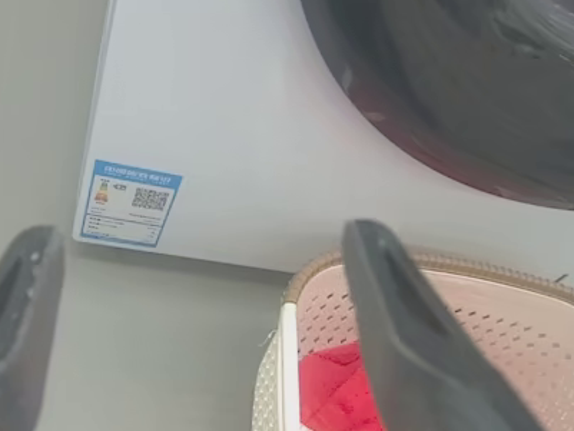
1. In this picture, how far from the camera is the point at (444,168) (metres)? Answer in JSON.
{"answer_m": 0.48}
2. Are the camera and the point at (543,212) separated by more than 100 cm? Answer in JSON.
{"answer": false}
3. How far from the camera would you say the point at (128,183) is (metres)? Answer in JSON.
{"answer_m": 0.55}
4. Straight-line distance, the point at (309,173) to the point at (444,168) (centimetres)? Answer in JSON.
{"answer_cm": 11}
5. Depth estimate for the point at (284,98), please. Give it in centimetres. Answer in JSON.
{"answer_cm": 47}
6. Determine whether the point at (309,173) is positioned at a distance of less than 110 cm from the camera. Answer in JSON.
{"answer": true}
